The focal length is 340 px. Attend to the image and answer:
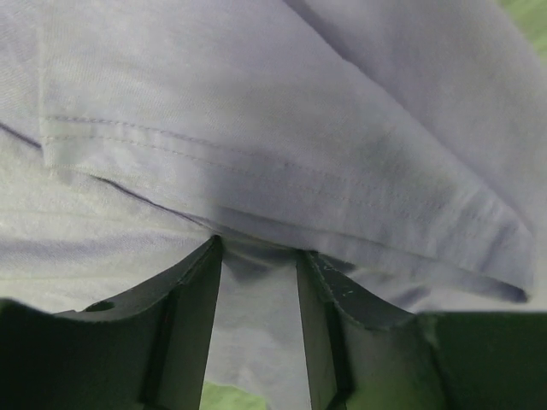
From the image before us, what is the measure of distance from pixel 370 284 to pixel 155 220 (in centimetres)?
9.5

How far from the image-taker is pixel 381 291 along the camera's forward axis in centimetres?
14.9

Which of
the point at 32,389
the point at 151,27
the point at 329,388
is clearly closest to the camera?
the point at 32,389

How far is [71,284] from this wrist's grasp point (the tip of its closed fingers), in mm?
86

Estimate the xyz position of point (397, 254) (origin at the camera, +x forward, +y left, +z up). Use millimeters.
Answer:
(134, -50, -19)

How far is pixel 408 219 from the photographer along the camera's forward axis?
0.418ft

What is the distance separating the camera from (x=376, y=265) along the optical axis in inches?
5.35

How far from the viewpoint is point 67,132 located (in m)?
0.11

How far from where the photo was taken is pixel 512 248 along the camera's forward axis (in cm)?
13.2

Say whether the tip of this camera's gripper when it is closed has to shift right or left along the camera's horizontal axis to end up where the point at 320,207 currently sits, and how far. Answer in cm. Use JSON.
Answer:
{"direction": "right", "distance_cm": 2.4}

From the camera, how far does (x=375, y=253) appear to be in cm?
13.4

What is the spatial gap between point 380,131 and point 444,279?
0.237ft

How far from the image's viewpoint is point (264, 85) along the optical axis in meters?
0.11

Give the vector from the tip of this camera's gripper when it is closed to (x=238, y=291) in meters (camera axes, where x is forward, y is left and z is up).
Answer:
(0.006, 0.010, -0.021)

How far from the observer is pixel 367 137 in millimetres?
113

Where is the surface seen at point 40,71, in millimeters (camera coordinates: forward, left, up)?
(105, 74, 43)

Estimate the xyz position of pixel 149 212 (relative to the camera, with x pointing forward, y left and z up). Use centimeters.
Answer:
(12.9, 4.7, -0.2)

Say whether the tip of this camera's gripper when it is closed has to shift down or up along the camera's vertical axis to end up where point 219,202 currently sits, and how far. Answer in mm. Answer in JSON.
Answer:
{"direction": "up", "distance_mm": 19}

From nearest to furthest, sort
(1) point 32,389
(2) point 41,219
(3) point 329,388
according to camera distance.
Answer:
1. (1) point 32,389
2. (3) point 329,388
3. (2) point 41,219

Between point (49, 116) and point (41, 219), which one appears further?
point (41, 219)

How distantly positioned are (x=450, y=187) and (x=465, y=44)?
4.8cm

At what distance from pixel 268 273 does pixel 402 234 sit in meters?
0.06

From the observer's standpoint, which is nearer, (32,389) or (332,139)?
(32,389)

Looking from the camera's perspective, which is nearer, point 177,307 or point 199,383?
point 177,307

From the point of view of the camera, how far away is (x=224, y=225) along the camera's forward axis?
13.0 centimetres

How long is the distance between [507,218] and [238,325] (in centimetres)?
12.6

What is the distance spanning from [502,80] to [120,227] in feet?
0.48
